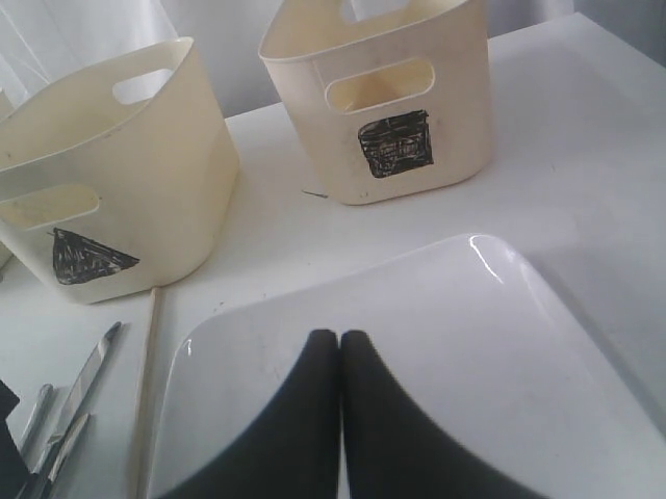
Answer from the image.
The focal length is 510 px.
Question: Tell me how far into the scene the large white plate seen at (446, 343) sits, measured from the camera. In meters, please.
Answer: The depth is 0.287m.

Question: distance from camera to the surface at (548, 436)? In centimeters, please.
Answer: 23.2cm, roughly.

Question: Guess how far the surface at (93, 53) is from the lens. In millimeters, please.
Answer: 620mm from the camera.

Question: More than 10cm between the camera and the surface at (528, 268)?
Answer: yes

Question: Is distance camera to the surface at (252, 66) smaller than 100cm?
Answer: yes

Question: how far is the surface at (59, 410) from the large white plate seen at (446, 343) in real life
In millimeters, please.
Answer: About 260mm, straight-line.

